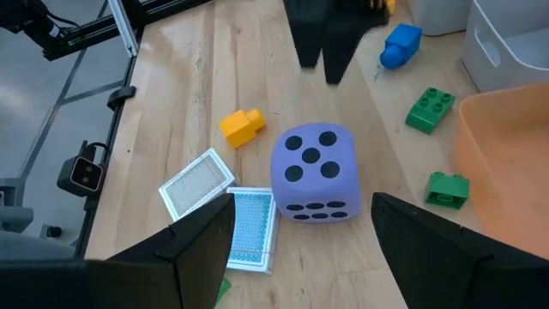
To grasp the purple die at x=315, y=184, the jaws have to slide right.
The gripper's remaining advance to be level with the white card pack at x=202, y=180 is 22 centimeters.
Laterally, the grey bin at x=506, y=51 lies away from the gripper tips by 20 centimeters to the right.
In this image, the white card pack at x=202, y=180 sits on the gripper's left.
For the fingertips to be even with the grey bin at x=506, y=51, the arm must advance 17 centimeters.
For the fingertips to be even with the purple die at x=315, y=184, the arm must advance 12 centimeters.
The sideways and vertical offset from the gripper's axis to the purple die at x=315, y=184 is 2 centimeters to the right and 5 centimeters down.
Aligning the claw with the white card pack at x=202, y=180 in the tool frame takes 10 centimeters to the left and 10 centimeters down.
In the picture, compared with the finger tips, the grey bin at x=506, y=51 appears higher.
